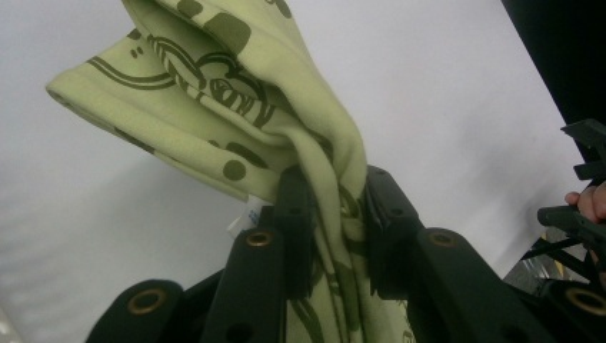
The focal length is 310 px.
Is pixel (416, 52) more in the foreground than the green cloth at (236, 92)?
Nope.

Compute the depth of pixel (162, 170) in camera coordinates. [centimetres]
Its depth is about 24.8 cm.

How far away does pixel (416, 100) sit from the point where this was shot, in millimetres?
Roughly 365 mm.

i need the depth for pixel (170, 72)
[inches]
The depth is 3.9 in.

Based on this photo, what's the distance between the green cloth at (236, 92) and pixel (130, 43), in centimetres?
Looks like 3.8 cm.

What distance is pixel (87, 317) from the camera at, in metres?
Roughly 0.216 m from the viewpoint.

